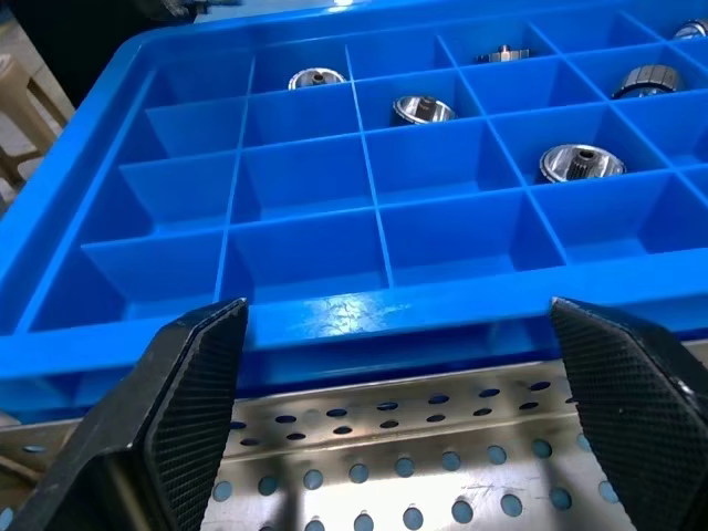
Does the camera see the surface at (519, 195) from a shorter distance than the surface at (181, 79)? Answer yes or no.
Yes.
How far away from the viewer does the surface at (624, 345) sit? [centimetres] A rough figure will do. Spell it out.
Seven centimetres.
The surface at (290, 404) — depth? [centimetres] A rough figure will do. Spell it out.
Twelve centimetres.
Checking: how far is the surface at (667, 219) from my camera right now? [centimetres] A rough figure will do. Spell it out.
Sixteen centimetres.
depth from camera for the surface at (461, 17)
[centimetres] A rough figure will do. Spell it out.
Twenty-six centimetres.
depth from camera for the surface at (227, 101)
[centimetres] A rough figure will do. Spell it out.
Twenty-three centimetres.
